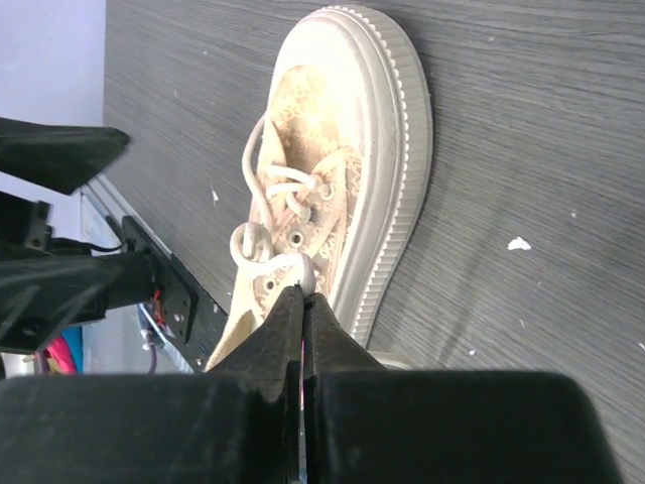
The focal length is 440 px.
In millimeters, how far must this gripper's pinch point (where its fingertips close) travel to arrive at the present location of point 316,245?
86

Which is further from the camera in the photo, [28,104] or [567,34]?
[28,104]

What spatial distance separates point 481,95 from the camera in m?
0.210

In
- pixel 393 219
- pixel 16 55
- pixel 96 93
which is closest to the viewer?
pixel 393 219

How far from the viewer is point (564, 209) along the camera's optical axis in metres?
0.189

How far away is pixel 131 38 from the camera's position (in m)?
0.502

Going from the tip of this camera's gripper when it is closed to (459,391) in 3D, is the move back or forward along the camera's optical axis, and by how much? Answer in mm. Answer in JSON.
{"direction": "back", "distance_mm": 115}

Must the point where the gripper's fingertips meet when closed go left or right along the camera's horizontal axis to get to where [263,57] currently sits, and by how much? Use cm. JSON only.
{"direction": "left", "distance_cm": 3.8}

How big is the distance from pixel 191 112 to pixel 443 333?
1.032 feet

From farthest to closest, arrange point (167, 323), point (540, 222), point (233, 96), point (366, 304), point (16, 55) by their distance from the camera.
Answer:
point (16, 55)
point (167, 323)
point (233, 96)
point (366, 304)
point (540, 222)

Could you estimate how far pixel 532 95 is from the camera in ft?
0.635

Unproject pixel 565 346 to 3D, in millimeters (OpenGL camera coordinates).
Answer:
(109, -47, -195)

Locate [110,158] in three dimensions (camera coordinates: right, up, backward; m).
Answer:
(-0.122, 0.048, -0.247)

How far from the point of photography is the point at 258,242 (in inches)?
9.96

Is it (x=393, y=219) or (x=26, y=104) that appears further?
(x=26, y=104)

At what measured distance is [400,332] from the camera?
263mm

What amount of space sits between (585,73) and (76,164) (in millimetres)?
259

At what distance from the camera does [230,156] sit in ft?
1.244

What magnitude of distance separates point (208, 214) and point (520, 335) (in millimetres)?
303

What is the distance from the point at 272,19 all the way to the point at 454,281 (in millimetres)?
227

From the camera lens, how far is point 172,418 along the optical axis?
1.27 inches

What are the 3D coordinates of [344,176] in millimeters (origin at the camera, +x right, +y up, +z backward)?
(11, 32, -218)

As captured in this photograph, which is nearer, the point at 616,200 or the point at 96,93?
the point at 616,200

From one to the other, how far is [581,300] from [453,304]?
0.206 ft

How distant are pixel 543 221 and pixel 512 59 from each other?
74 millimetres

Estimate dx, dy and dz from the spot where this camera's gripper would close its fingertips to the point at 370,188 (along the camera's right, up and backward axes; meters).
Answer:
(0.030, 0.046, -0.066)

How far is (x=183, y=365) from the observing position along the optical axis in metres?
0.497
